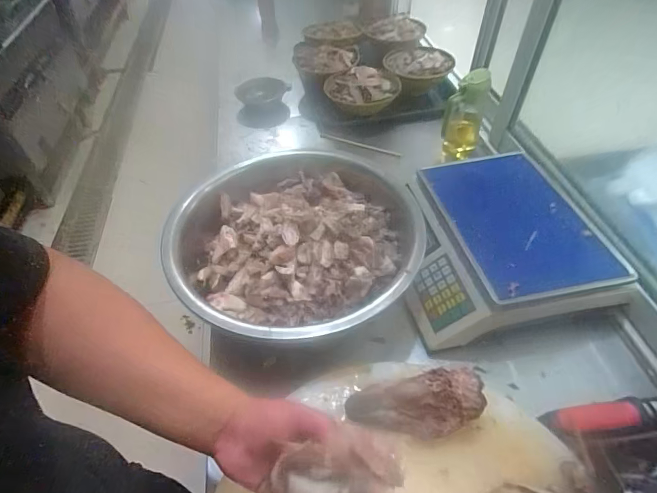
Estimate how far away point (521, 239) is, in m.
0.598
